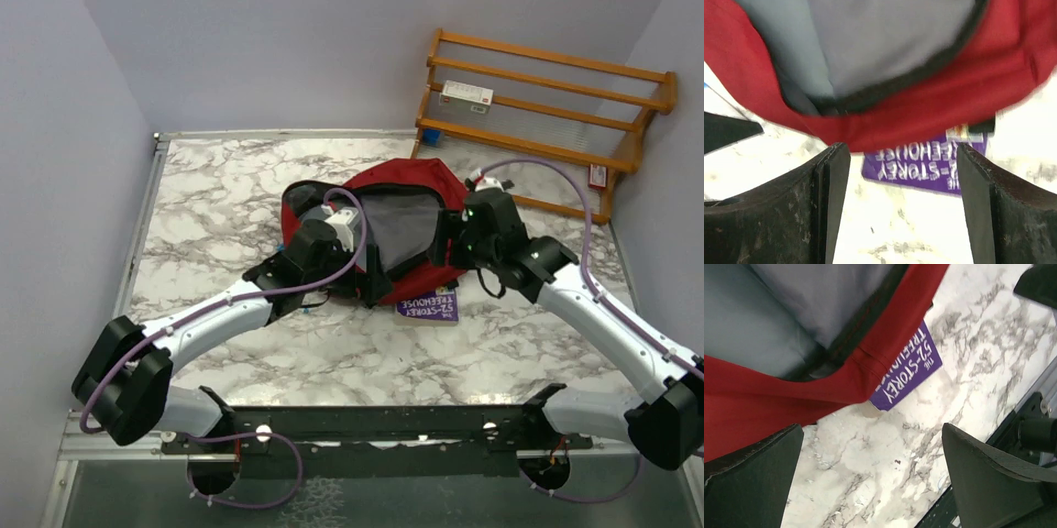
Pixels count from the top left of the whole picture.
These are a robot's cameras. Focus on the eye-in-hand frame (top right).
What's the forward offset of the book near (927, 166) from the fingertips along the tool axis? around 69 millimetres
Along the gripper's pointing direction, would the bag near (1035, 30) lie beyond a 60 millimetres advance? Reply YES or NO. YES
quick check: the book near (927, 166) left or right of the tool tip right
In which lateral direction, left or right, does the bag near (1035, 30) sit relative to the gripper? right
